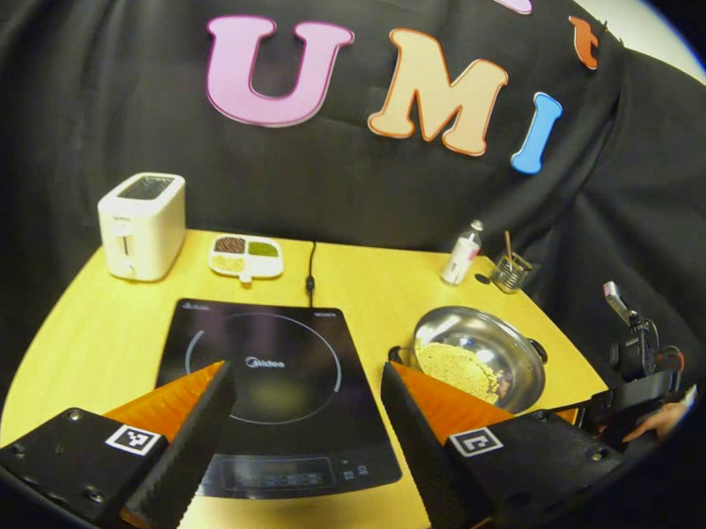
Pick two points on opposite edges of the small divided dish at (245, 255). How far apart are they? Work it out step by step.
True size ≈ 16.1 cm
Edge pixels: (209, 256), (282, 262)
Size in the image = √((282 − 209)² + (262 − 256)²) = 73 px
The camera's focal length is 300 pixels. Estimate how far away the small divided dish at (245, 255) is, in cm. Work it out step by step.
Depth = focal length × true size ÷ size in the image = 300 × 16.1 ÷ 73 = 66.2 cm
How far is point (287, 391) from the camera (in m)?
0.317
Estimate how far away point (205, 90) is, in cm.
56.9
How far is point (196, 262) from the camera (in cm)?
60.3
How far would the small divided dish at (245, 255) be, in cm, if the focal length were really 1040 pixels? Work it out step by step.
Depth = focal length × true size ÷ size in the image = 1040 × 16.1 ÷ 73 = 229.4 cm
